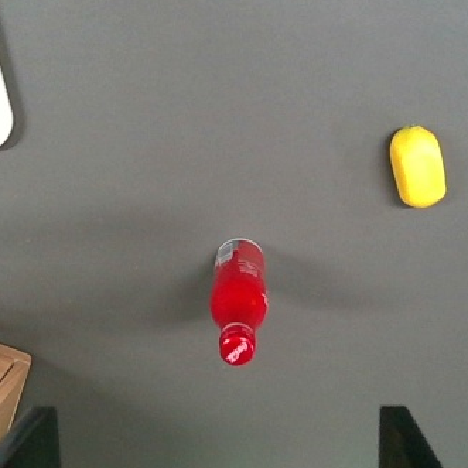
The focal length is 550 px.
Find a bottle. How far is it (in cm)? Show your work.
Pixel: (239, 303)
Edges: (209, 301), (267, 301)
Apparent span = 267 - 209 = 58 px
Real span ~ 5.1 cm
Distance = focal length * real span / apparent span = 550 * 5.1 / 58 = 48.4 cm
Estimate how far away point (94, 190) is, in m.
0.567
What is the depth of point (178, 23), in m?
0.516
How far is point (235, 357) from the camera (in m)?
0.417
